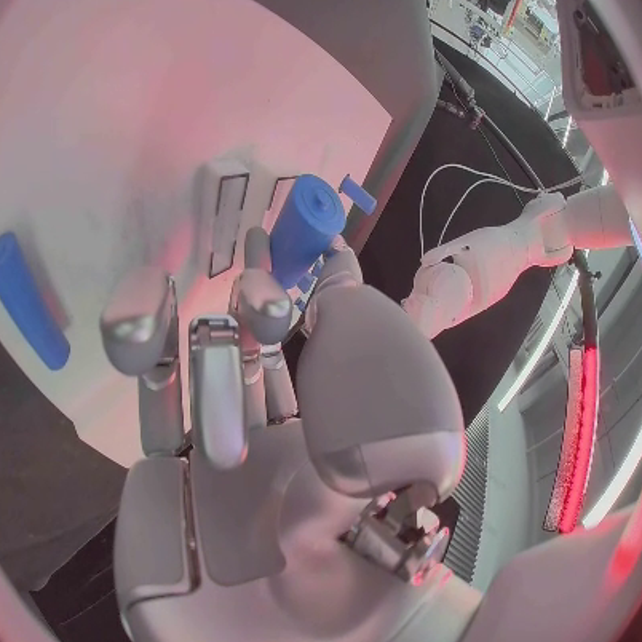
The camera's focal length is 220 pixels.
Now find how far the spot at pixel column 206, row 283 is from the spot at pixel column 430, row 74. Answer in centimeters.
46
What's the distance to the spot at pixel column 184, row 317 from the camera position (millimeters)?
138
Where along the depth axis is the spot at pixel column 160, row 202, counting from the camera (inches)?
3
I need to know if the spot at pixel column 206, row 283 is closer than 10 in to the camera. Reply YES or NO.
YES
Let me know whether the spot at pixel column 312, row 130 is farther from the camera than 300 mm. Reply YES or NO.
NO
